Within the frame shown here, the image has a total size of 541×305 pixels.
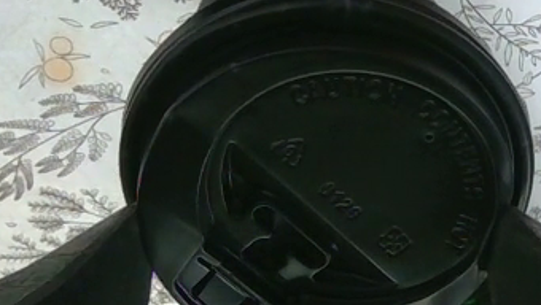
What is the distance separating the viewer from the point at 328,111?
12.9 centimetres

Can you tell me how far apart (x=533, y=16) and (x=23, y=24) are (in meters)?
0.189

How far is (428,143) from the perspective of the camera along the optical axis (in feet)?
0.430

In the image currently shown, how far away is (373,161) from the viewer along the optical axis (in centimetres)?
13.4

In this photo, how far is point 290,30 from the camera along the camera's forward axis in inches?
4.92

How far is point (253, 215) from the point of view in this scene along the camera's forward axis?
142 mm

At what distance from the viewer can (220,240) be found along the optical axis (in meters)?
0.145

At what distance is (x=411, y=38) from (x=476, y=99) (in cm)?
1.7

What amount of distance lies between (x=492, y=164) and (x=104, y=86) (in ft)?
0.594

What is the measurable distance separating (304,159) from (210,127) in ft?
0.063

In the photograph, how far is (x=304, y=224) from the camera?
0.467 ft

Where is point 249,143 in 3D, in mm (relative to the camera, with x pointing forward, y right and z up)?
(133, -4, 2)

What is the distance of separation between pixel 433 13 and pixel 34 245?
25.8 centimetres

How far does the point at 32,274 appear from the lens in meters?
0.107

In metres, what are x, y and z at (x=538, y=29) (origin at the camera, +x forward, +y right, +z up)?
(0.250, 0.101, 0.046)

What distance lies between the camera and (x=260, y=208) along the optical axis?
0.141 metres

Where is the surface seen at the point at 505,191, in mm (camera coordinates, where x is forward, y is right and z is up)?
(137, 48, -8)

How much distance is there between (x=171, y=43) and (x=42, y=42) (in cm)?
14.9
